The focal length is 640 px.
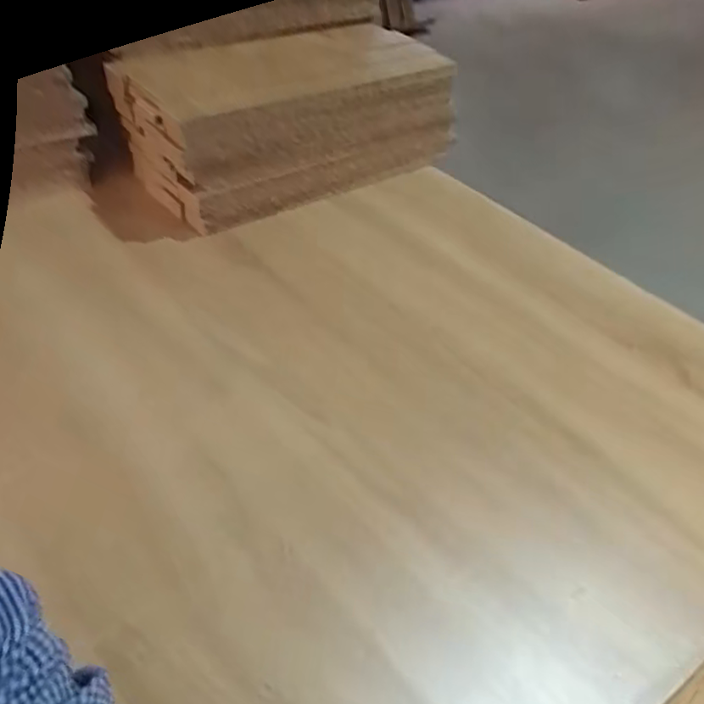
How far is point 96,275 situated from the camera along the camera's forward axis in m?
0.738

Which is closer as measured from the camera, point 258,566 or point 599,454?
point 258,566

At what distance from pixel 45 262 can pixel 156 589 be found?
421mm

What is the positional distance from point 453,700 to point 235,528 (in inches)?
8.28

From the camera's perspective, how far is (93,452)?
0.564 m

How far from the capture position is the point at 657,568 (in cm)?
55.5

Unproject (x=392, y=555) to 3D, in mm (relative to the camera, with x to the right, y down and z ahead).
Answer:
(34, 171, 540)

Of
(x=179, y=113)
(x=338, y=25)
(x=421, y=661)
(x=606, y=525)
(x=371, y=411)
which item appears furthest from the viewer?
(x=338, y=25)

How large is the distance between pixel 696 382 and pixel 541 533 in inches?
12.12

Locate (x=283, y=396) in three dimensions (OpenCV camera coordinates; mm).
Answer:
(-68, 44, 639)

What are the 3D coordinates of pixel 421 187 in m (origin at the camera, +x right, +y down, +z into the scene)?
(0.101, -0.238, 0.928)

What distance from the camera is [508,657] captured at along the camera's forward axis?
485 mm

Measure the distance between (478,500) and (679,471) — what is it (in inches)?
8.19

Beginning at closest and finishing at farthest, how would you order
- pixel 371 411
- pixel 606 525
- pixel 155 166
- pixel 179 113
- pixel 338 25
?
pixel 606 525
pixel 371 411
pixel 179 113
pixel 155 166
pixel 338 25

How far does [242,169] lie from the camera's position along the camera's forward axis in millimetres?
810

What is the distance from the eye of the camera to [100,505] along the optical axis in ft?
1.743

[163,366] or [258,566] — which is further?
[163,366]

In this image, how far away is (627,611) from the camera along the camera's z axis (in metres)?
0.524

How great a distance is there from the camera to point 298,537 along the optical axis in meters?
0.534

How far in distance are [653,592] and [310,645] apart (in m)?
0.291

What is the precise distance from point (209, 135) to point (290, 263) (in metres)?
0.173

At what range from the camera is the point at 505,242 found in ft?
2.855

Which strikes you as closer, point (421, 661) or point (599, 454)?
point (421, 661)
